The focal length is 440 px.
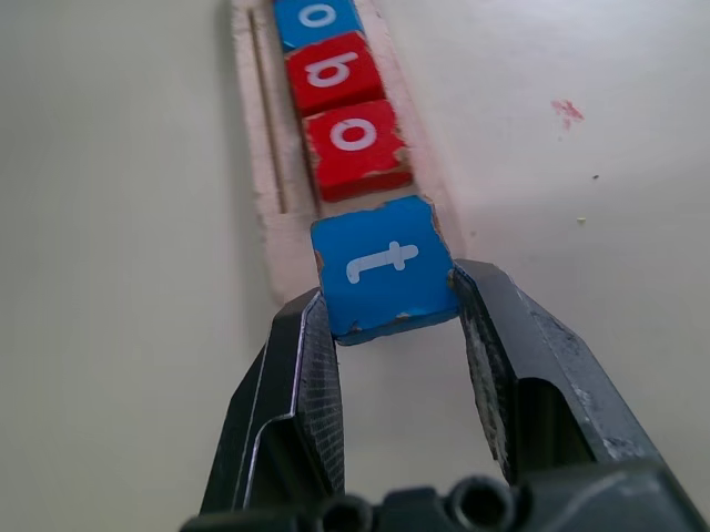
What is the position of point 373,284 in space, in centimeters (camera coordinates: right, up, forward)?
(0.6, -0.4, 9.9)

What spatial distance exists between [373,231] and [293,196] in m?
0.044

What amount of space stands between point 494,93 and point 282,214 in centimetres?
9.0

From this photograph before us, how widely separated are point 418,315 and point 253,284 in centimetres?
5.5

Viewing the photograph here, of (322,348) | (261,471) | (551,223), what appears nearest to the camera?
(261,471)

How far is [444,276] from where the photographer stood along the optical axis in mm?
98

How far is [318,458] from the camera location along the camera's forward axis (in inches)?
2.65

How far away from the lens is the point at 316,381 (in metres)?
0.074

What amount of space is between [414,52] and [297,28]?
4.6 cm

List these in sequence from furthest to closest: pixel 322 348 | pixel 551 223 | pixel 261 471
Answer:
1. pixel 551 223
2. pixel 322 348
3. pixel 261 471

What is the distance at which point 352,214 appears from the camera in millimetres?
107

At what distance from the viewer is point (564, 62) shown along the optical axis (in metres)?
0.166

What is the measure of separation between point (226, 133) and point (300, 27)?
5.5 centimetres

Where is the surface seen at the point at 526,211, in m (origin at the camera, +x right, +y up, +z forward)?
(0.055, 0.018, 0.136)

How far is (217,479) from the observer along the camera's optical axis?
0.058m

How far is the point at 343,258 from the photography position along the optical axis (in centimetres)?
10.2

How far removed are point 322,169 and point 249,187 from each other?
0.025 m

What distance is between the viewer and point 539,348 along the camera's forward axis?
0.211ft

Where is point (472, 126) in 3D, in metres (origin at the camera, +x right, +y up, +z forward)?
(0.043, 0.049, 0.153)

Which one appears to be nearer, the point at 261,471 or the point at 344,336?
the point at 261,471

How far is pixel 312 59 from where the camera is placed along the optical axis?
16.2 cm

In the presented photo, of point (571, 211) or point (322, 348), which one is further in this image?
point (571, 211)

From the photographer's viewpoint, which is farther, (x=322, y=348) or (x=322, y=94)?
(x=322, y=94)
